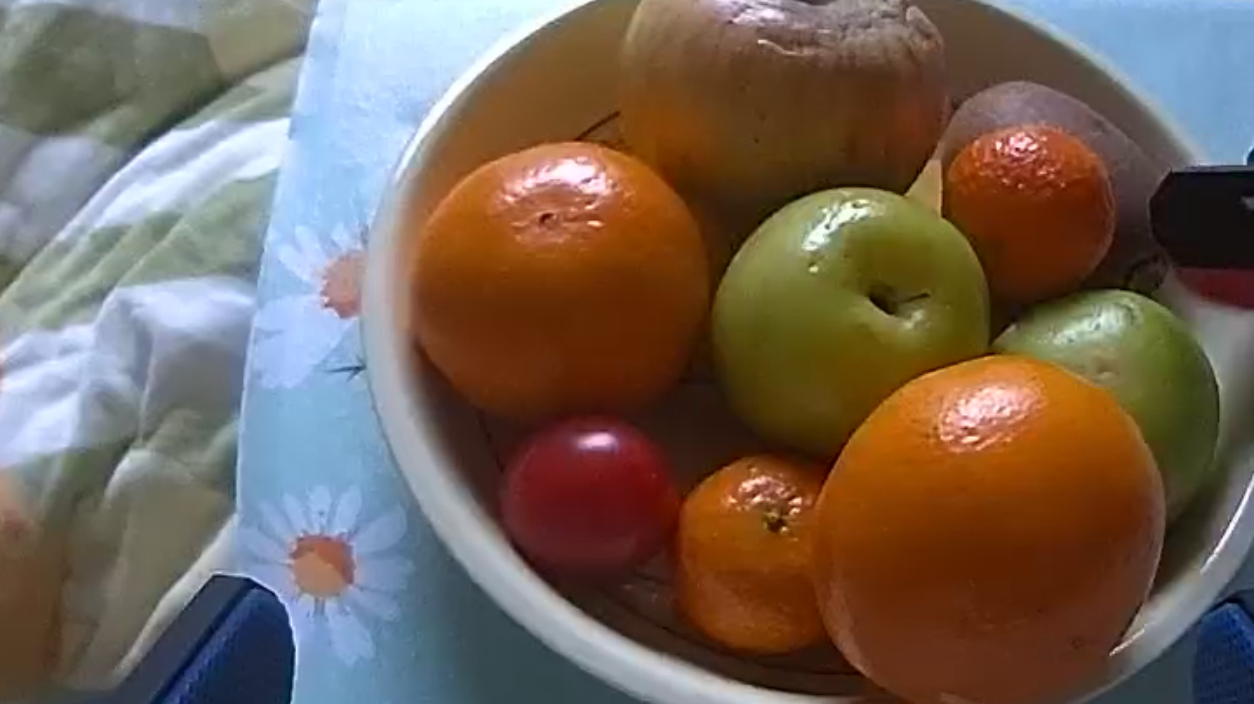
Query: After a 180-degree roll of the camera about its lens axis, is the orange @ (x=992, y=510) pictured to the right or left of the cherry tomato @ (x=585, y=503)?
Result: Left.
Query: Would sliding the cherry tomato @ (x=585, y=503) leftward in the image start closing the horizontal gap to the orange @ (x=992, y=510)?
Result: No.
